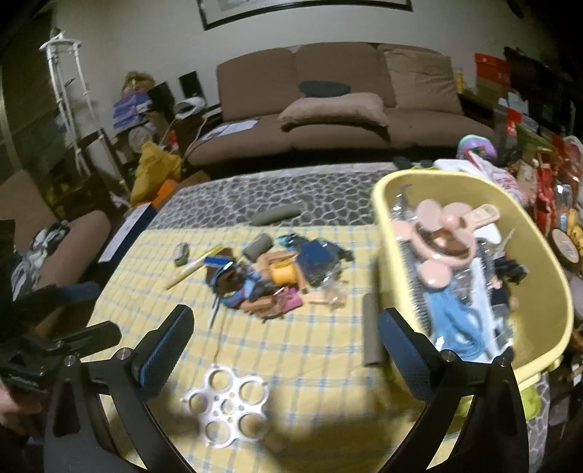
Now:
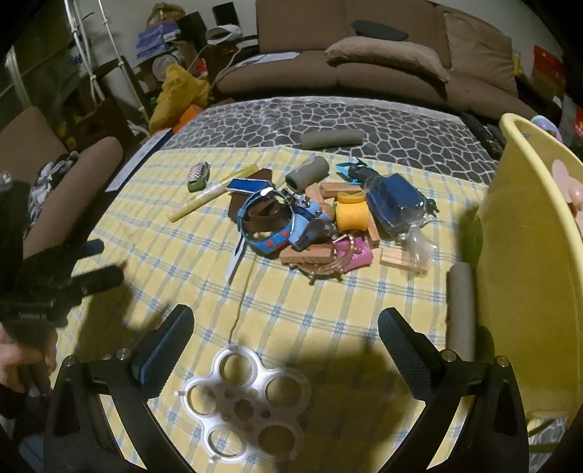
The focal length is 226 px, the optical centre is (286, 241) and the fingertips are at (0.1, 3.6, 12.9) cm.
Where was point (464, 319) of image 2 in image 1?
[372, 331]
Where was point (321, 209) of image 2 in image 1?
[261, 275]
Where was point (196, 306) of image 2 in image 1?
[190, 346]
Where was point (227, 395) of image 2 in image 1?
[215, 398]
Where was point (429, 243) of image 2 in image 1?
[344, 284]
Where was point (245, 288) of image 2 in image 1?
[221, 330]
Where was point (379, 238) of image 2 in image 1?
[307, 286]
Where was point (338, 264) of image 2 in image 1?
[277, 307]
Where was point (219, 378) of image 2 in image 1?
[209, 388]
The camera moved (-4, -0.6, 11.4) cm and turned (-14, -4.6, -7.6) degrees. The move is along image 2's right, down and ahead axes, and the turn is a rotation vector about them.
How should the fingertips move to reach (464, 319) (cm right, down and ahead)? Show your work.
In image 1: (372, 331)
Lens distortion: too large to triangulate
Depth by eye ≈ 13.7 cm
Right of the camera ≈ 15.0 cm
Down from the camera ≈ 6.6 cm
Offset = (right, down, depth) - fingertips = (15.0, 6.6, 13.7) - (0.1, 3.6, 12.9) = (14.9, 3.0, 0.8) cm
Is that point where the fingertips would close? no
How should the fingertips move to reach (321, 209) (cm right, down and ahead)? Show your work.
In image 1: (261, 275)
Lens distortion: small
Without the rotation = (261, 275) rotated by (14, 4.6, 7.6) degrees = (279, 217)
Shift in x = 279 - 321 = -42 px
Pixels from centre = 279 - 286 = -7 px
Depth = (focal length · move right - pixels from centre · move ahead) / shift = (226 · (-4) - (-7) · 11.4) / (-42) = (-904 - (-79.8)) / (-42) = -824.2 / (-42) = 19.6 cm
Right of the camera = (x - centre x) · depth / focal length = (321 - 286) · 19.6 / 226 = 3.0 cm
Down from the camera = (y - centre y) · depth / focal length = (209 - 241) · 19.6 / 226 = -2.8 cm
Offset = (right, down, depth) - fingertips = (3.0, -2.8, 19.6) - (0.1, 3.6, 12.9) = (2.9, -6.4, 6.7) cm
Is that point where the fingertips would close? no
